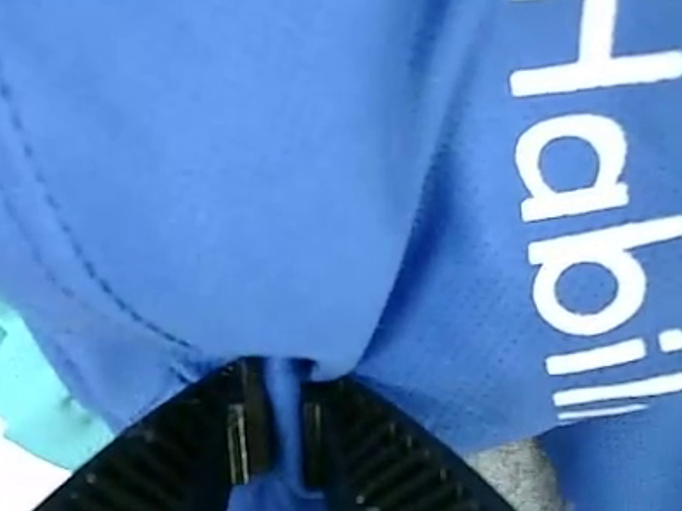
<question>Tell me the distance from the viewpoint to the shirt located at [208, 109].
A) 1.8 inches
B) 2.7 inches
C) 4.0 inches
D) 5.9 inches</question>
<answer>C</answer>
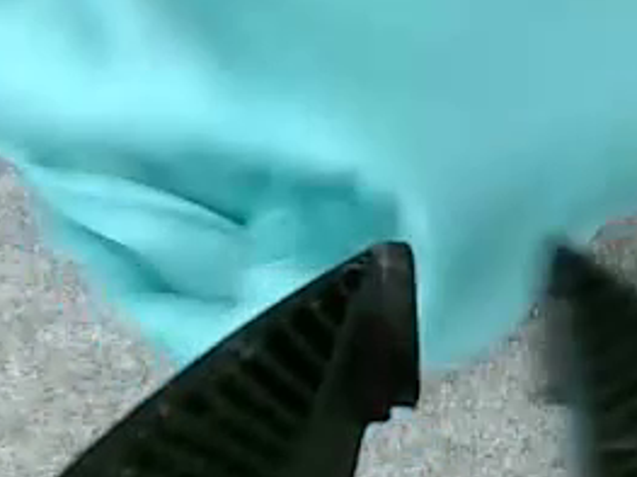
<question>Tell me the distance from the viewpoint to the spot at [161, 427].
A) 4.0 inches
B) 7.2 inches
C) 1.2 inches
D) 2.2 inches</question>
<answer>A</answer>
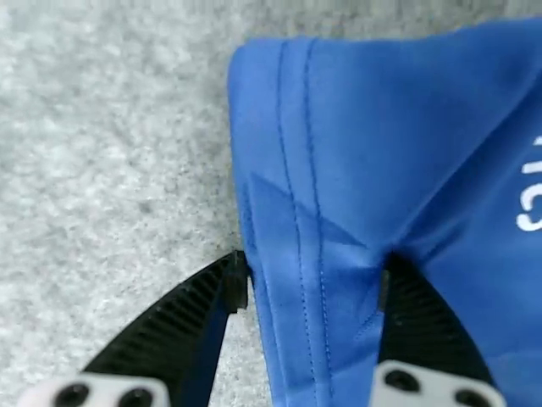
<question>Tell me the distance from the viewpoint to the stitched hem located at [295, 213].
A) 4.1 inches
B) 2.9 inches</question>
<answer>A</answer>
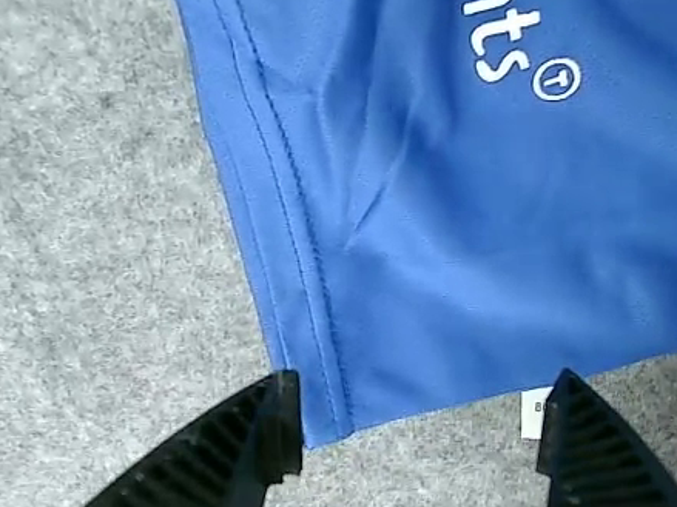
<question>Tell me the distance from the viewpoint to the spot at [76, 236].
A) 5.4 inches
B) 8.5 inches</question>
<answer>B</answer>
